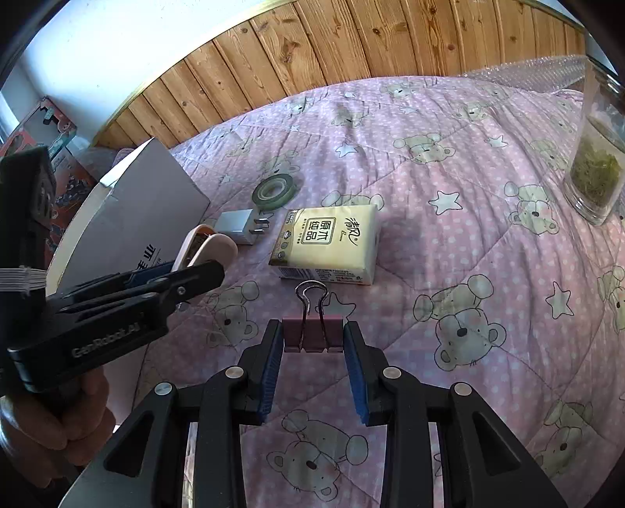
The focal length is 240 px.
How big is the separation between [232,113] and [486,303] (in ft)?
1.98

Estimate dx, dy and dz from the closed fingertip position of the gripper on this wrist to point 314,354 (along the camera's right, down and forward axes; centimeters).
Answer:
(0.0, 2.3, 2.3)

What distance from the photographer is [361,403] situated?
71 millimetres

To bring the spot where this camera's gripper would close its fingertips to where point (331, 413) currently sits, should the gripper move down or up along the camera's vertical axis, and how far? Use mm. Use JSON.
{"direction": "down", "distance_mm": 55}

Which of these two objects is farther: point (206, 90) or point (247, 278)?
point (206, 90)

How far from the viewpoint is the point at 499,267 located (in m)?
0.13

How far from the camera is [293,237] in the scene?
0.18 meters

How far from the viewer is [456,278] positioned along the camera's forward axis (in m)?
0.14

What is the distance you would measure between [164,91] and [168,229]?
486 mm

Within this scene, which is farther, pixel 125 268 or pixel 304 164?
pixel 304 164

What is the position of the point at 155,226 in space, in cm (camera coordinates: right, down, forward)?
(-17.0, -4.2, 21.8)

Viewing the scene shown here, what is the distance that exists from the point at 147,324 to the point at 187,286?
0.04m

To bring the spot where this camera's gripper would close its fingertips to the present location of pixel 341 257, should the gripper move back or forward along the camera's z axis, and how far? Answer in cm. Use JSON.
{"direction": "forward", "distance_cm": 2.5}

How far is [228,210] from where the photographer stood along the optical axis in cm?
26.7

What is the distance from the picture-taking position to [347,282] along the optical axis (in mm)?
167

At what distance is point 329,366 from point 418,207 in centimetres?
14.1

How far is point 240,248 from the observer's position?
0.747 ft

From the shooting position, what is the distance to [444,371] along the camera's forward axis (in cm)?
11.7

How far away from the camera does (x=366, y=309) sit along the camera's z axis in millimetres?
155

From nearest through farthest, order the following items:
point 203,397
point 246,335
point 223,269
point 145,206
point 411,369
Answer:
1. point 203,397
2. point 411,369
3. point 223,269
4. point 246,335
5. point 145,206

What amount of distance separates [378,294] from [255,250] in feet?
0.39

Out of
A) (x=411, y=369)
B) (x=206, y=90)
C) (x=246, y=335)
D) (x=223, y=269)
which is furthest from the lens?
(x=206, y=90)

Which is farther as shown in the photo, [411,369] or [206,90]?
[206,90]

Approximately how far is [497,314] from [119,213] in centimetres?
32.2

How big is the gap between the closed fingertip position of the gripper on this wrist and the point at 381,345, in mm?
45

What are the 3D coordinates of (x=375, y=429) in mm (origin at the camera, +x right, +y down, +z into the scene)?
(37, 97, 114)

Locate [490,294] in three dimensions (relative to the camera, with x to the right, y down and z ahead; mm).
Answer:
(118, 19, 127)
